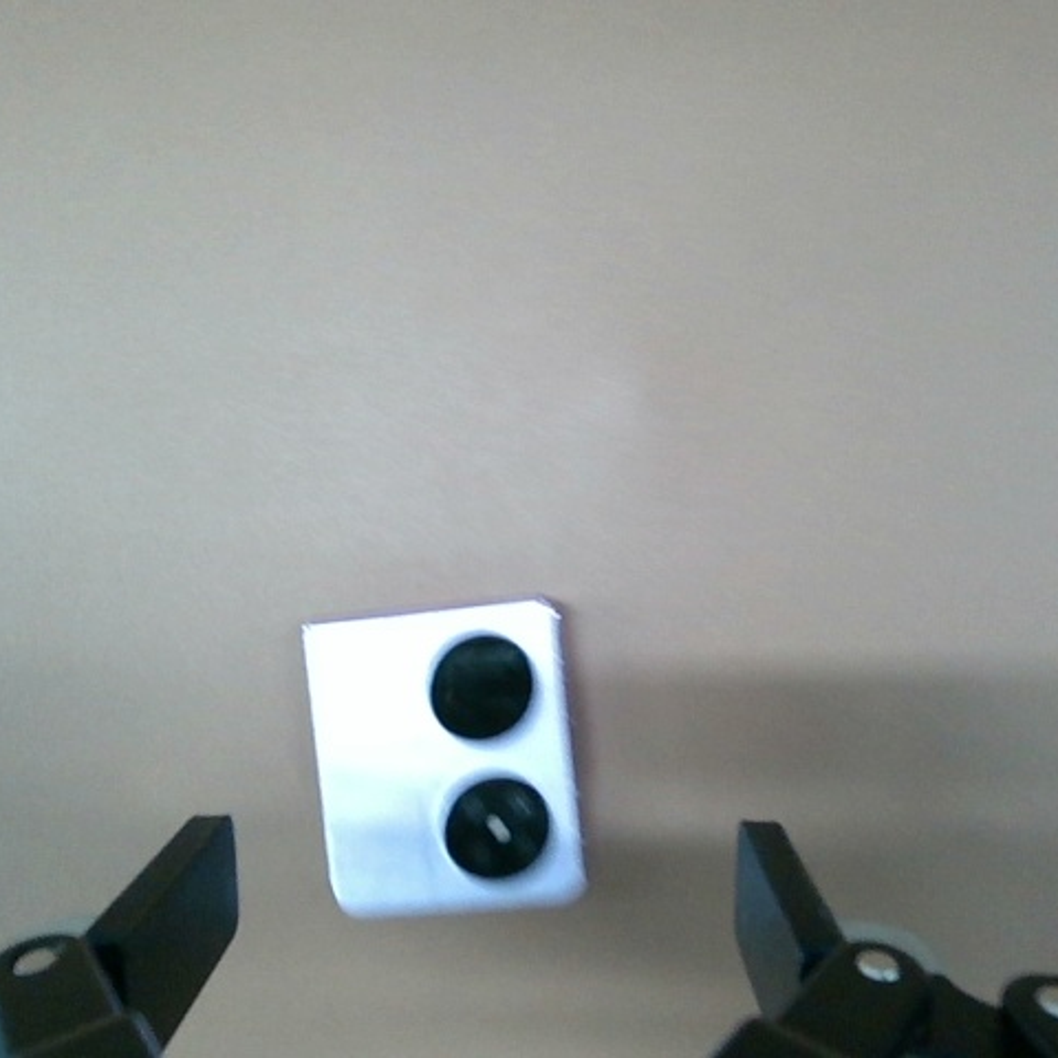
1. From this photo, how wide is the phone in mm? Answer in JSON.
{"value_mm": 75}
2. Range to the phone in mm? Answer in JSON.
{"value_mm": 242}
